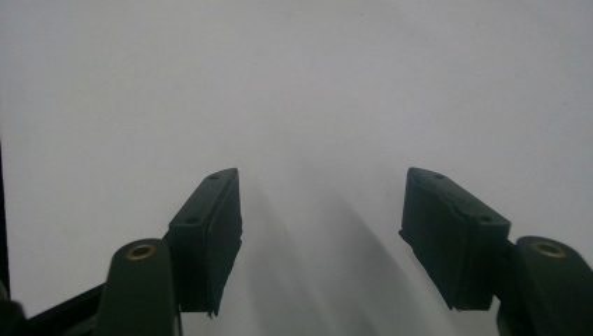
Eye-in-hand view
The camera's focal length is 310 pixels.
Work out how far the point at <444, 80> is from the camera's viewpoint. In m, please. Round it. 0.16 m or so.
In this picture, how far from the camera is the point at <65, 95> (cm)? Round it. Close to 15 cm.
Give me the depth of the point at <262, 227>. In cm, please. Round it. 12 cm from the camera.
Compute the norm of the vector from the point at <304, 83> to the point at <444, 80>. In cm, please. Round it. 8 cm or so.
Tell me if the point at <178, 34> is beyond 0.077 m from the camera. Yes
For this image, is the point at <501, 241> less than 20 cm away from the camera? Yes
